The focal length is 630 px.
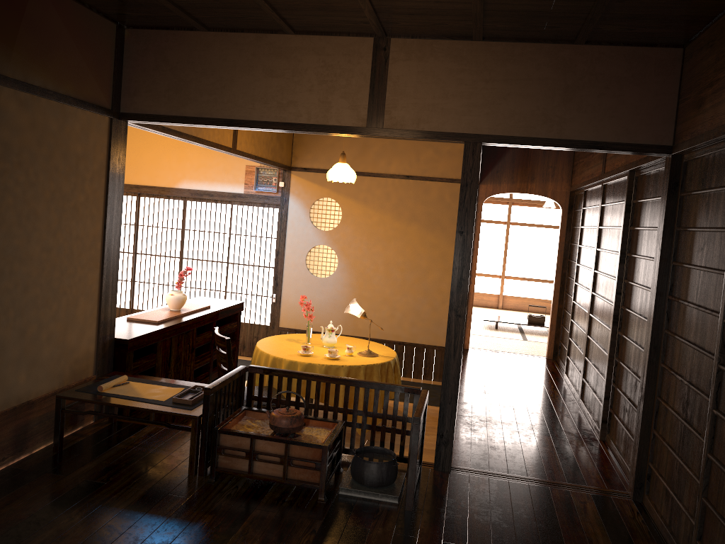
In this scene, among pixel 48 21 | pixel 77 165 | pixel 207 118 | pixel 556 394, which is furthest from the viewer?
pixel 556 394

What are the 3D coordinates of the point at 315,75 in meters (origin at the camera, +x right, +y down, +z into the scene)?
(-0.29, -1.10, 3.88)

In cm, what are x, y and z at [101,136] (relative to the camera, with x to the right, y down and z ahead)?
(-165, -74, 397)

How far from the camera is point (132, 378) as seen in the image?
13.3 ft

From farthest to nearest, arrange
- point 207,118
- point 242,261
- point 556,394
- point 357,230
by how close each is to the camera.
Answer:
1. point 242,261
2. point 357,230
3. point 556,394
4. point 207,118

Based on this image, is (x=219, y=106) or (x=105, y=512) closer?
(x=105, y=512)

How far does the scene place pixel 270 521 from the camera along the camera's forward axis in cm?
304

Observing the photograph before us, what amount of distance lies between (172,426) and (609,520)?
2.43 meters

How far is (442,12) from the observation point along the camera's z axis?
10.8ft

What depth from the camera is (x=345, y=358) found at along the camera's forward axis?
18.1ft

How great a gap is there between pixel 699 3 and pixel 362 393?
368 cm

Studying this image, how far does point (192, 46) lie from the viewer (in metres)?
4.02

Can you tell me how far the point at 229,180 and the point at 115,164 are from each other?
399 centimetres

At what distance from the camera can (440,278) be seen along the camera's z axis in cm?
767

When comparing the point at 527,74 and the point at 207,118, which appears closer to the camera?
the point at 527,74

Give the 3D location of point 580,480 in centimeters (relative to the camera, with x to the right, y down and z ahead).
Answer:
(135, 140, 387)

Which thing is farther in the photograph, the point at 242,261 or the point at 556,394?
the point at 242,261

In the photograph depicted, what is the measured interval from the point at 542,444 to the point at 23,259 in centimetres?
355

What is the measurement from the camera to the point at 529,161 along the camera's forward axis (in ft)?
24.4

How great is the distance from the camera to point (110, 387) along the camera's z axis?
3814 mm

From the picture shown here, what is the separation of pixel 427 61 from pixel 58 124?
2.17m

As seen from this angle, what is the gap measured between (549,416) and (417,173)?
11.6 ft

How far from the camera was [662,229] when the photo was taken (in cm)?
357
